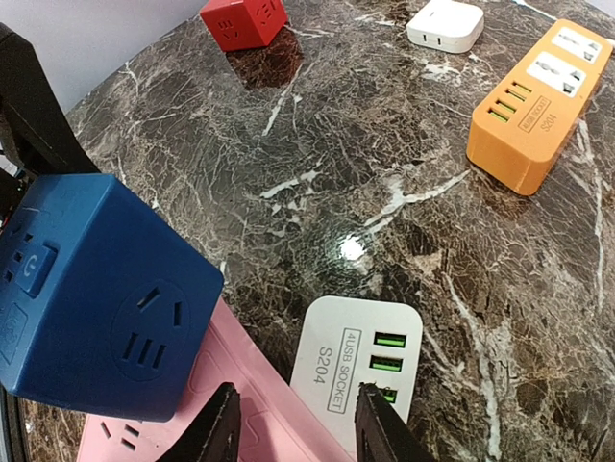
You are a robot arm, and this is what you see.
lateral and vertical end effector move to the red cube: 2.2 inches to the left, 5.9 inches up
sideways move to the blue cube adapter: 1.8 inches to the left
lateral correction for the white power strip at (x=356, y=342): 0.9 inches to the right
the white power strip at (x=356, y=342) distance from viewpoint: 4.8 inches
forward gripper travel left to the red cube: 10.7 inches
